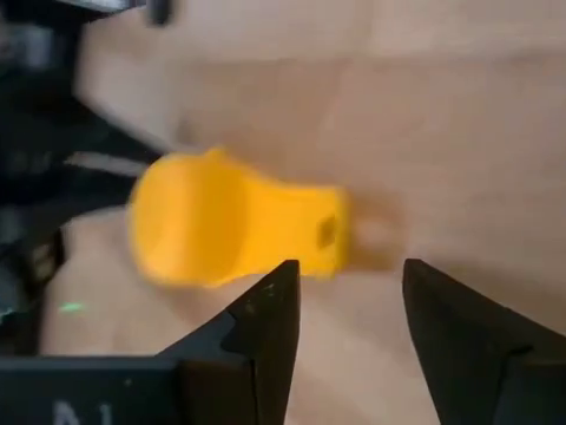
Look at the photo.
What's the depth to the spot at pixel <263, 231>?
Answer: approximately 155 millimetres
Is the gap between the camera and the spot at pixel <66, 202> smaller than 300 millimetres? Return a boolean.
Answer: true
Range to the spot at pixel <226, 96>?
Answer: approximately 199 millimetres
Measure how much further back the spot at pixel <361, 273> is relative to the spot at pixel <484, 354>.
Answer: approximately 64 millimetres
The spot at pixel <157, 100> vs the spot at pixel <520, 215>, which is nearer the lens?
Answer: the spot at pixel <520, 215>
Based on this photo, what's the distance between the spot at pixel <484, 354> and the spot at pixel <263, 231>?
Answer: approximately 104 millimetres
